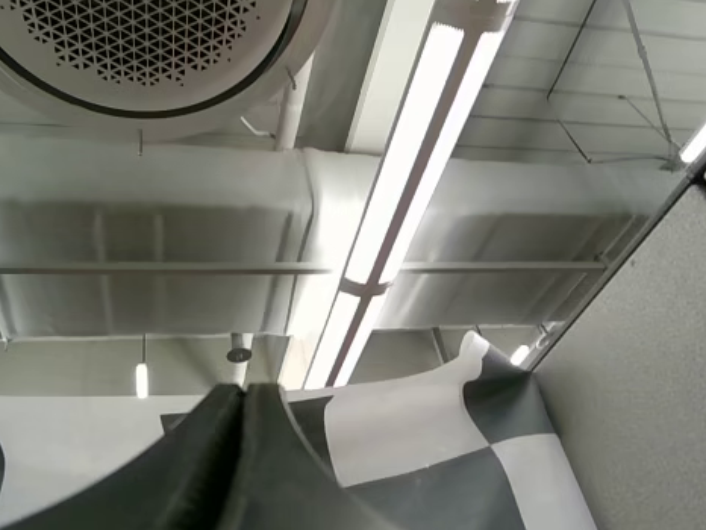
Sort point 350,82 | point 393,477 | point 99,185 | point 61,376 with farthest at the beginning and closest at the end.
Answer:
1. point 61,376
2. point 350,82
3. point 99,185
4. point 393,477

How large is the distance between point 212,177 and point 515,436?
175.2 cm

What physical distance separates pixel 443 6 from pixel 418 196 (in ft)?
1.87

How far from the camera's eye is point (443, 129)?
169.0 cm

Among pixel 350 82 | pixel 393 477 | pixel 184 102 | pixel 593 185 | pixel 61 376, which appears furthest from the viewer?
pixel 61 376

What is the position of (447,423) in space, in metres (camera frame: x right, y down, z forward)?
(0.092, 0.155, 0.586)

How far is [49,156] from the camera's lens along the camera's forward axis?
2.03 meters

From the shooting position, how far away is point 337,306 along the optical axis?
223.8cm

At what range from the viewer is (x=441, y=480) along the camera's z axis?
559 millimetres

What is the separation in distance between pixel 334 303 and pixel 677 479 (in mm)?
1813

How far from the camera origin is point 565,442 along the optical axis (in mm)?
581

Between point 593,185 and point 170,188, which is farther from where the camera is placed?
point 593,185

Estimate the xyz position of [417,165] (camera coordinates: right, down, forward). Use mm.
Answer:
(190, -297, 1761)

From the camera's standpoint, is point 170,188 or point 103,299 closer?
point 170,188

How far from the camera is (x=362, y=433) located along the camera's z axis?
573 mm

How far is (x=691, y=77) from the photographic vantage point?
2.72 m

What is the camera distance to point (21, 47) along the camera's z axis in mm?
1371

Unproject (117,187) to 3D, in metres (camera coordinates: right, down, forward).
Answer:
(-0.839, -0.278, 2.033)

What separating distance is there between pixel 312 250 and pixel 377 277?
361mm

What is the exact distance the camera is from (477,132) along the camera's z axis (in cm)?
288.1

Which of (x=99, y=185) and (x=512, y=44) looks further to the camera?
(x=512, y=44)

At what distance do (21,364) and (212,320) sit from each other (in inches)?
47.60

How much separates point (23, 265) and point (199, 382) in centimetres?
116.0
